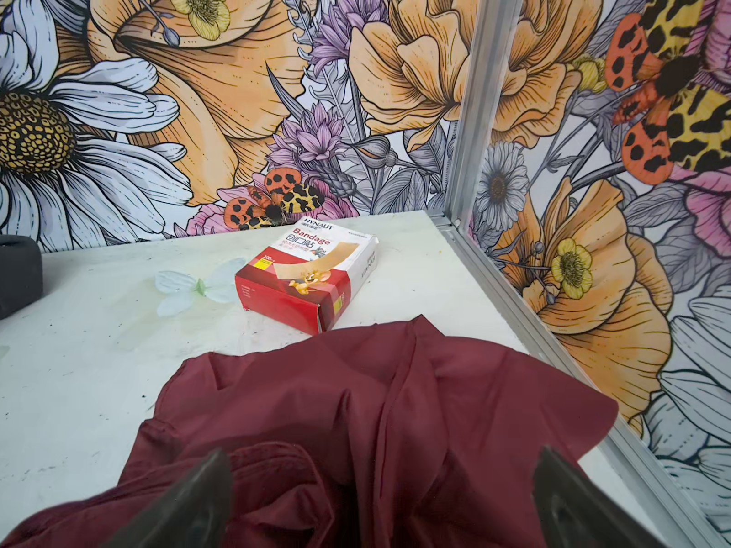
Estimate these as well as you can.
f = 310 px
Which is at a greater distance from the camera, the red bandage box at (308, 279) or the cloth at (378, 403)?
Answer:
The red bandage box
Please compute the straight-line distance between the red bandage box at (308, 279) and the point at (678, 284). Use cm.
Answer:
About 33.0 cm
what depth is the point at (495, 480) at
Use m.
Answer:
About 0.139 m
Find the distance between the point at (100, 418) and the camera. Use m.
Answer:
About 0.260 m
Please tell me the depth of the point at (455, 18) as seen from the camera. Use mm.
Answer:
About 405 mm
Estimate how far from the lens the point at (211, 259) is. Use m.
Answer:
About 0.419 m
